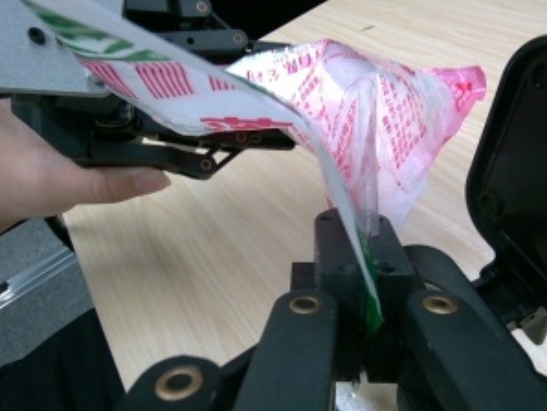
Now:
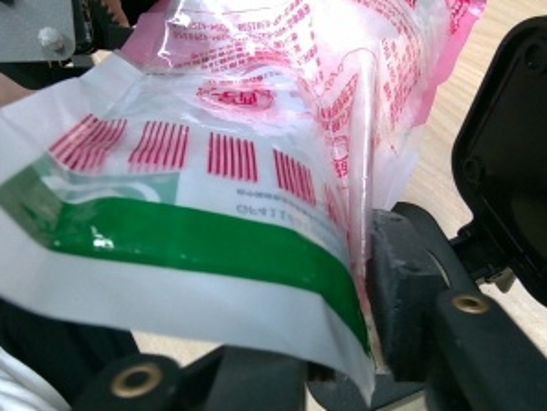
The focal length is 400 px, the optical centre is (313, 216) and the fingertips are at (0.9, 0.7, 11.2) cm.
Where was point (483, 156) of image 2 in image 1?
[500, 190]
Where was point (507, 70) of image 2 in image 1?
[515, 95]
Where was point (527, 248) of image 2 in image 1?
out of view
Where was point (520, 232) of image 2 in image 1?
out of view
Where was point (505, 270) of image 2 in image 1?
[538, 311]
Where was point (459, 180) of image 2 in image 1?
[476, 217]
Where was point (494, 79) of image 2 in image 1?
[503, 105]
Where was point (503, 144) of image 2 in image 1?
[520, 172]
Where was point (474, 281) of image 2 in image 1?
[504, 326]
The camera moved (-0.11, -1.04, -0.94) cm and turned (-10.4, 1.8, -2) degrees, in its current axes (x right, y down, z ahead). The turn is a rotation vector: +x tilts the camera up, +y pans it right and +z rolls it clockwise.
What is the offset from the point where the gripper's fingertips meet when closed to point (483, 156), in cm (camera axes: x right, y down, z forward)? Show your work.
Match in image 1: (500, 190)
Lens distortion: small
Corrected for the turn = (500, 190) rotated by (10.4, -1.8, 2) degrees = (492, 123)
Shift in y = 123 - 156 = -33 px
Pixels from centre = 123 - 216 = -93 px
Depth = (focal length · move down - pixels from centre · move ahead) / shift = (400 · (-1.04) - (-93) · (-0.94)) / (-33) = (-416 - 87.42) / (-33) = -503.42 / (-33) = 15.3 cm
Right of the camera = (x - centre x) · depth / focal length = (483 - 313) · 15.3 / 400 = 6.5 cm
Down from the camera = (y - centre y) · depth / focal length = (156 - 216) · 15.3 / 400 = -2.3 cm
From the fingertips = (right, down, depth) - fingertips = (6.5, -2.3, 15.3) - (0.9, 0.7, 11.2) = (5.6, -3.0, 4.1) cm
Between the fingers? no
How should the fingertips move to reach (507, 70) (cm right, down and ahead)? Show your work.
Match in image 1: (515, 95)
Lens distortion: small
Corrected for the turn = (515, 95) rotated by (10.4, -1.8, 2) degrees = (519, 21)
Shift in y = 21 - 70 = -49 px
Pixels from centre = 21 - 216 = -195 px
Depth = (focal length · move down - pixels from centre · move ahead) / shift = (400 · (-1.04) - (-195) · (-0.94)) / (-49) = (-416 - 183.3) / (-49) = -599.3 / (-49) = 12.2 cm
Right of the camera = (x - centre x) · depth / focal length = (507 - 313) · 12.2 / 400 = 5.9 cm
Down from the camera = (y - centre y) · depth / focal length = (70 - 216) · 12.2 / 400 = -4.5 cm
From the fingertips = (right, down, depth) - fingertips = (5.9, -4.5, 12.2) - (0.9, 0.7, 11.2) = (5.0, -5.2, 1.0) cm
Between the fingers? no
